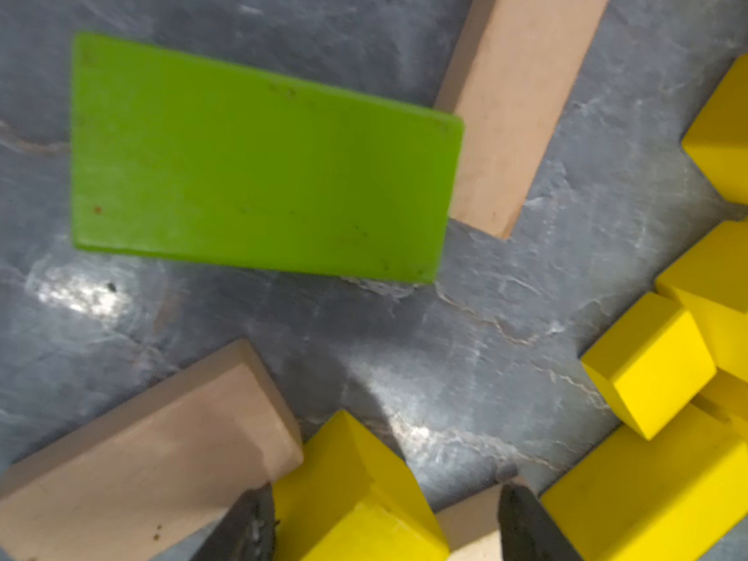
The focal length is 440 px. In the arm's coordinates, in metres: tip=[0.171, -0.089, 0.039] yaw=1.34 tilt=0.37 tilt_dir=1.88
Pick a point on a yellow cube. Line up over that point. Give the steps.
Yellow cube: at (354, 530)
Spot straight below the gripper: (376, 513)
Gap right in the picture ≈ -0.006 m
Gap up in the picture ≈ 0.001 m
Picture right, in the arm's axes = (cos(yaw), sin(yaw)) = (cos(1.34), sin(1.34)) = (0.229, 0.973)
Picture up, in the arm's axes = (-sin(yaw), cos(yaw)) = (-0.973, 0.229)
Move = gap right · picture right + gap up · picture up = -0.006 · (0.229, 0.973) + 0.001 · (-0.973, 0.229) = (-0.002, -0.006) m
Goal = tip + move = (0.171, -0.089) + (-0.002, -0.006) = (0.169, -0.095) m
Distance to move = √((-0.002)² + (-0.006)²) = 0.006 m
Already lined up (within 0.02 m)? 0.006 < 0.02, so yes
